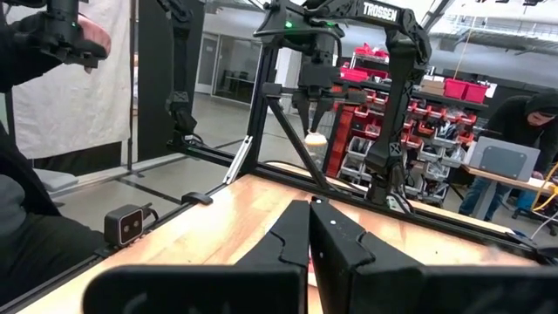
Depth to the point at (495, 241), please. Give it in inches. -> 25.6 inches
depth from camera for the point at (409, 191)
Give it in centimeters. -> 209.1 centimeters
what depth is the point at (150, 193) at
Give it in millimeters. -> 2316 millimeters
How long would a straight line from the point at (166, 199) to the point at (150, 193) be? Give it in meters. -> 0.169 meters
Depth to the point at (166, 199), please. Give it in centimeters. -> 226.9 centimeters
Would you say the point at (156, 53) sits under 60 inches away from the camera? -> no
